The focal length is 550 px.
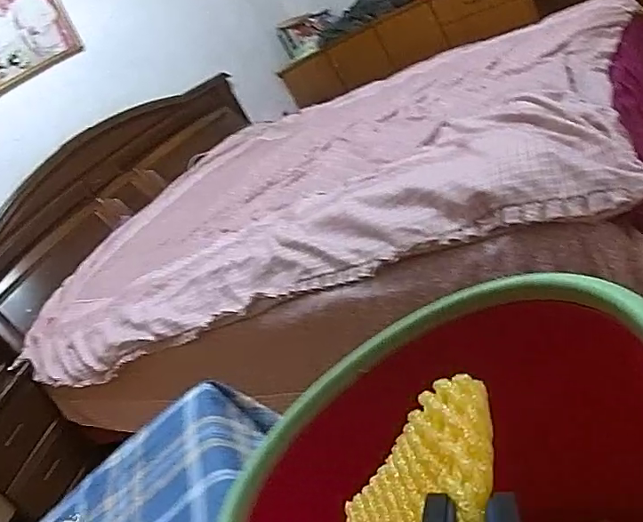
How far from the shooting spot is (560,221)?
0.592 metres

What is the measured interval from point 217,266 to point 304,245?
28.3 cm

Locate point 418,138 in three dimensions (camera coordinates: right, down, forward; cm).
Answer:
(18.3, -24.9, 107.2)

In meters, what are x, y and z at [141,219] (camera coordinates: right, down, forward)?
(-0.765, -0.199, 2.235)

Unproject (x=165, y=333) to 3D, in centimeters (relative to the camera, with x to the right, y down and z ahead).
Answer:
(-33.4, 13.9, 112.5)

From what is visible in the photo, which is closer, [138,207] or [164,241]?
[164,241]

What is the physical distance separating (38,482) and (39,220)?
1106 millimetres

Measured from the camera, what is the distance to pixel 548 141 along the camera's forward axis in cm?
63.4

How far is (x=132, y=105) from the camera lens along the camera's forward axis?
273.9 centimetres

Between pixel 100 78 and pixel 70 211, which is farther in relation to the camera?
pixel 100 78

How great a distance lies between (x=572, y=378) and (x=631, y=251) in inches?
15.63

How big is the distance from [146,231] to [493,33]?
2.013m

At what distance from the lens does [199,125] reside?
2.926 meters

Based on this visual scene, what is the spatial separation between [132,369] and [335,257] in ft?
2.345

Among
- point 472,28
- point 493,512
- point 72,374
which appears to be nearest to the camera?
point 493,512

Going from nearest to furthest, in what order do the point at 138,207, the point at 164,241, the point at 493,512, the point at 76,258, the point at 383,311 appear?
1. the point at 493,512
2. the point at 383,311
3. the point at 164,241
4. the point at 76,258
5. the point at 138,207

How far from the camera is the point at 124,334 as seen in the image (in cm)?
129.7

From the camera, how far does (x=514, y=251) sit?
24.71 inches

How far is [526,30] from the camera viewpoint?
5.772 ft

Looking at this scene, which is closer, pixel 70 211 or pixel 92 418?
pixel 92 418

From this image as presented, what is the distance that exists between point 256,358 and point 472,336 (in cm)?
70.1

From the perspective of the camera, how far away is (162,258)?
167.7 centimetres

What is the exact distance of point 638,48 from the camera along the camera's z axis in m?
1.357
